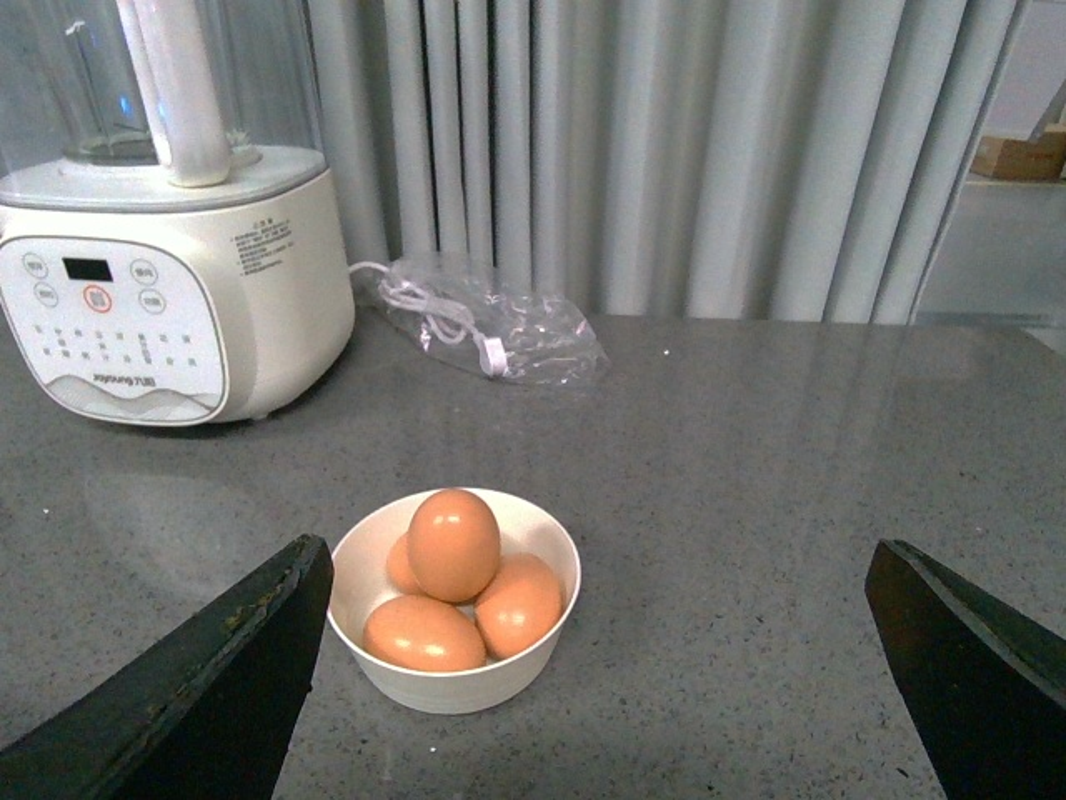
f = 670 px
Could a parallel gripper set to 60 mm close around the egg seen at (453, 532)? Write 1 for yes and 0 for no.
1

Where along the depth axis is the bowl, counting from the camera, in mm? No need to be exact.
about 353 mm

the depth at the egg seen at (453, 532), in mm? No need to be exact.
about 297 mm

